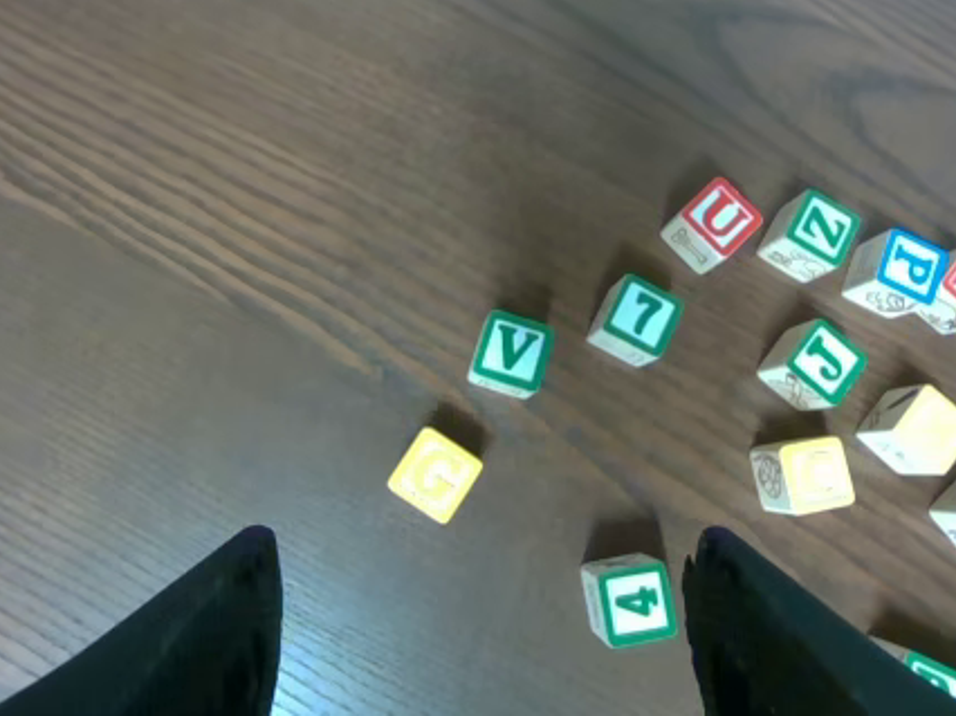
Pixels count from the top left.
Width across the yellow cube, please. Report lengths in mm. roughly 32 mm
What's the z-distance of the yellow cube from the camera (mm)? roughly 304 mm
